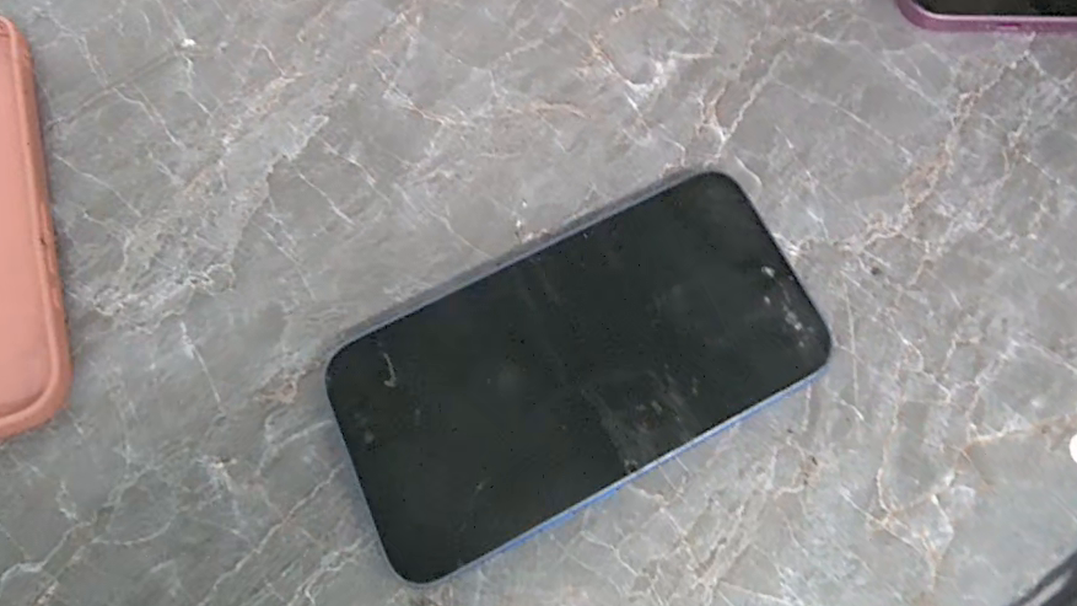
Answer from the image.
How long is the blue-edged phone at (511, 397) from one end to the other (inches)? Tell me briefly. About 5.7 inches, I think.
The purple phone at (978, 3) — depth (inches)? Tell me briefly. About 11.6 inches from the camera.
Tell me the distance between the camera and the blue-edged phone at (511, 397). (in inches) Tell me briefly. Depth: 9.7 inches.
